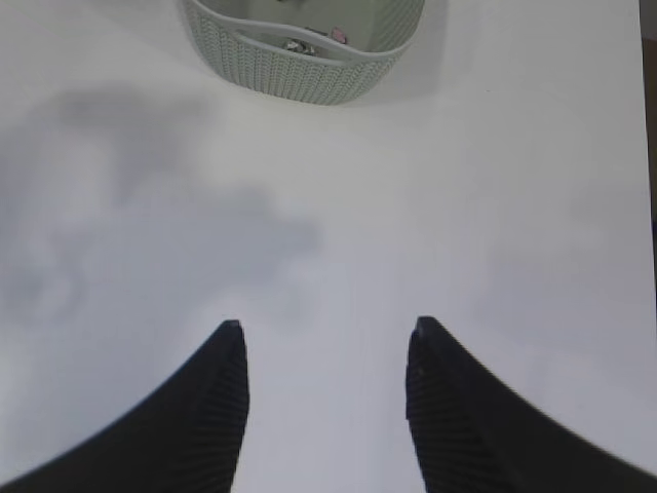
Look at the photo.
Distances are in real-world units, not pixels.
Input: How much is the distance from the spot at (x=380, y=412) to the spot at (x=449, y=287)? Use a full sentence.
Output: Between the spot at (x=380, y=412) and the spot at (x=449, y=287), the distance is 10.0 cm.
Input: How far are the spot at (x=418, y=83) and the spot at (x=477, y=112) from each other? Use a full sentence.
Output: The segment joining the spot at (x=418, y=83) and the spot at (x=477, y=112) has a length of 5.4 cm.
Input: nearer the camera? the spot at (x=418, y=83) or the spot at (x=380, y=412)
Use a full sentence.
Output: The nearer to the camera, of the spot at (x=418, y=83) and the spot at (x=380, y=412), is the spot at (x=380, y=412).
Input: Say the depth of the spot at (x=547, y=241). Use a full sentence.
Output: From where the picture was taken, the spot at (x=547, y=241) is about 39.1 cm away.
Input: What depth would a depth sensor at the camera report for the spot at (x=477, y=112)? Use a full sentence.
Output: The spot at (x=477, y=112) is at a depth of 40.9 cm.
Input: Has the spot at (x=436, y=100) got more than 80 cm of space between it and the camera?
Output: no
